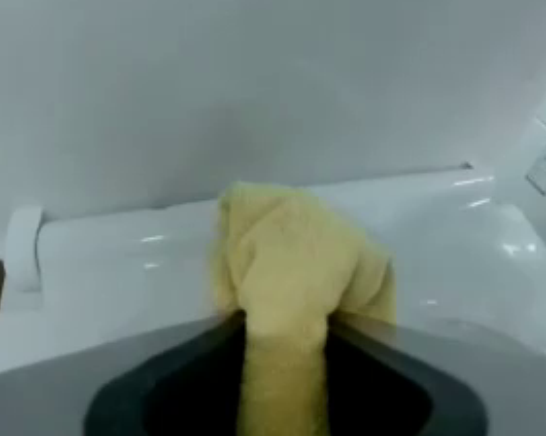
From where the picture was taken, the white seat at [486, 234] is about 17.2cm away.
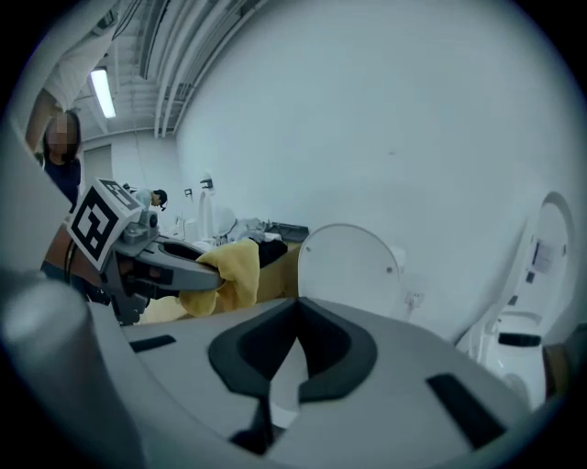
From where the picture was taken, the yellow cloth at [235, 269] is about 13.9cm away.
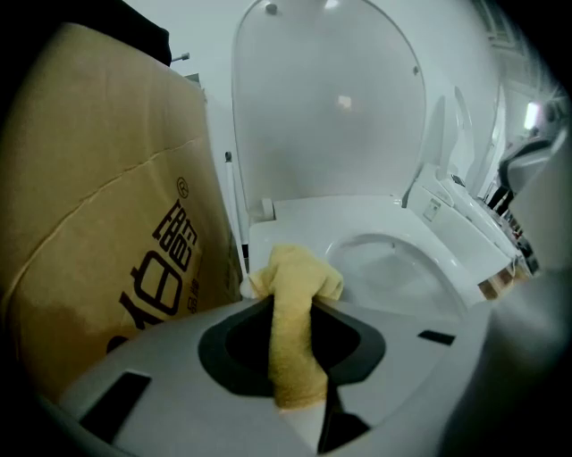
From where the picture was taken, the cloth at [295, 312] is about 7.7cm away.
